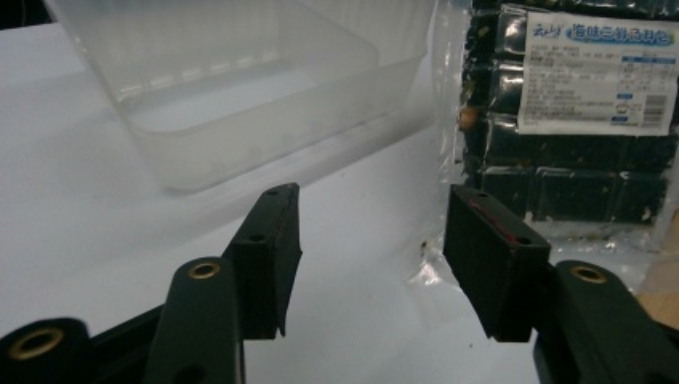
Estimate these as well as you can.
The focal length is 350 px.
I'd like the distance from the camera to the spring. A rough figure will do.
I can't spot any spring.
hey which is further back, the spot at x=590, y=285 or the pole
I don't see the pole anywhere in the frame.
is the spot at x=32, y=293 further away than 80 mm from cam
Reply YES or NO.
YES
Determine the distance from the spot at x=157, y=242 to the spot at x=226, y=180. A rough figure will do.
56 mm
